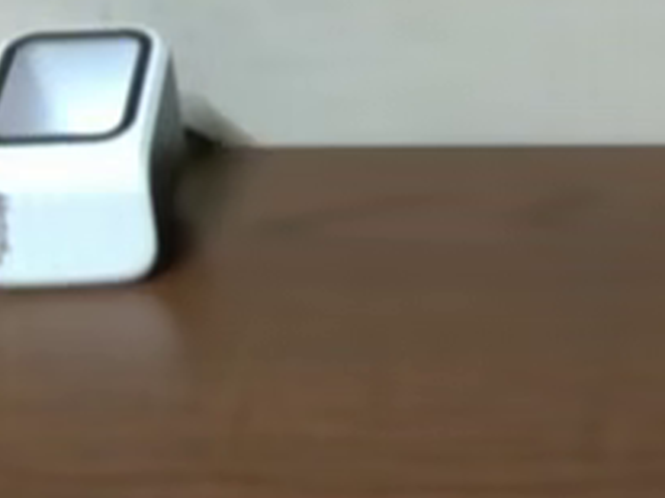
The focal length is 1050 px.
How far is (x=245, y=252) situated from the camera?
1.714 ft

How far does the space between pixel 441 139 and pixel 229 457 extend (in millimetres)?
289

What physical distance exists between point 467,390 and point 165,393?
118mm

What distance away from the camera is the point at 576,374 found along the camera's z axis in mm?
404

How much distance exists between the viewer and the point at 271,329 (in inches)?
18.09

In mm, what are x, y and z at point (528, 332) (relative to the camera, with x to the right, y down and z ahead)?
(83, 35, 434)

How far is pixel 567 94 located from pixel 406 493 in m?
0.31

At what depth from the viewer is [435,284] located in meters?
0.48

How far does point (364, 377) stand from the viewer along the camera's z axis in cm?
41.9

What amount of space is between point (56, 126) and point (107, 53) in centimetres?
5.2

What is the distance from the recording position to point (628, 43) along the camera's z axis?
569 mm

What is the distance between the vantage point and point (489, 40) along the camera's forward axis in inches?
22.96

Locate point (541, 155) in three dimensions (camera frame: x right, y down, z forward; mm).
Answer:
(121, -54, 592)

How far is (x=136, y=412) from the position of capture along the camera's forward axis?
41.5 centimetres

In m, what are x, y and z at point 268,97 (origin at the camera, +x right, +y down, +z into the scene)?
(-0.034, -0.087, 0.624)

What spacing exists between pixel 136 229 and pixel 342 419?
14.8cm

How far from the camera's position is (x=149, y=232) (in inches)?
19.33
